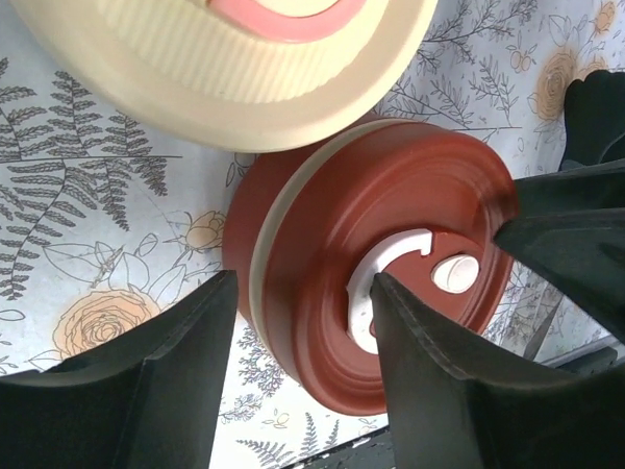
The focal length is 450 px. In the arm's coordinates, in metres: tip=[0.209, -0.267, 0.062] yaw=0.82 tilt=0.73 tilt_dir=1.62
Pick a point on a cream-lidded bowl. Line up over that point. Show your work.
Cream-lidded bowl: at (246, 57)
Going straight down, the gripper lands at: (305, 280)
Error right in the image: about -0.020 m
Error up in the image: about 0.069 m
Image right, in the arm's axes = (cos(yaw), sin(yaw)) = (cos(0.82), sin(0.82)) = (0.682, 0.731)
Image up, in the arm's axes = (-sin(yaw), cos(yaw)) = (-0.731, 0.682)
Move = error right * image right + error up * image up = -0.020 * (0.682, 0.731) + 0.069 * (-0.731, 0.682) = (-0.064, 0.032) m
New position = tip + move = (0.209, -0.267) + (-0.064, 0.032) = (0.145, -0.235) m
Length of the move = sqrt((-0.064)^2 + 0.032^2) = 0.072 m
Lined up before the move (within 0.02 m)? 0.072 >= 0.02, so no
